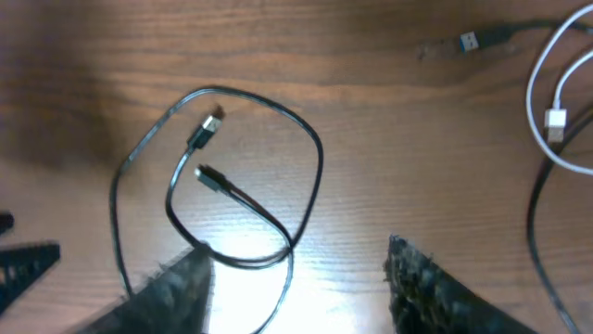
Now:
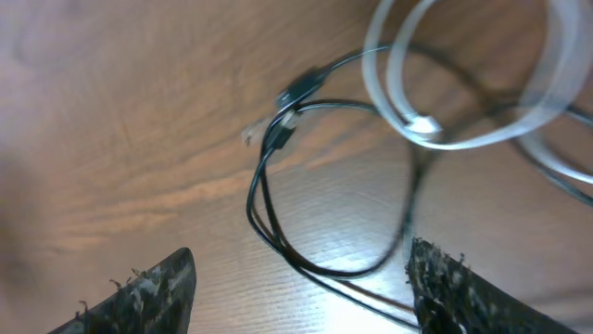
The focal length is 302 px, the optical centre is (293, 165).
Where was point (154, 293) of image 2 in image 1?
on the gripper
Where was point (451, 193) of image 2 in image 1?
[584, 153]
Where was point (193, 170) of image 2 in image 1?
[342, 66]
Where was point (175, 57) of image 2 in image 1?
out of view
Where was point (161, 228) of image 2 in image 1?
[272, 121]
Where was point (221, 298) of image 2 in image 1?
[326, 212]
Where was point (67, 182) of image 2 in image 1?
[135, 28]
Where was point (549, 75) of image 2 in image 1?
out of view
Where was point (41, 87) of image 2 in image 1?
out of view
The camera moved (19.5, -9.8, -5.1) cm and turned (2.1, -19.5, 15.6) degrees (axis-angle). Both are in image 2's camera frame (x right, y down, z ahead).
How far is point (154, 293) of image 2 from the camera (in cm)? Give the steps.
Same point in image 1: it moves with the camera, so can't triangulate
Depth by eye ≈ 7.7 cm
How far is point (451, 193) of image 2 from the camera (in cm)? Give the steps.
Same point in image 1: (584, 153)
Lens distortion: small
Without the rotation = (584, 153) rotated by (-2.1, 19.5, -15.6) degrees = (865, 18)
Disparity in x = 865 - 451 = 414 px
Pixels from centre = 865 - 293 = 572 px
Depth = (focal length × move right - pixels from centre × move ahead) / disparity = (302 × 19.5 - 572 × (-5.1)) / 414 = (5889 - (-2917.2)) / 414 = 8806.2 / 414 = 21.3 cm
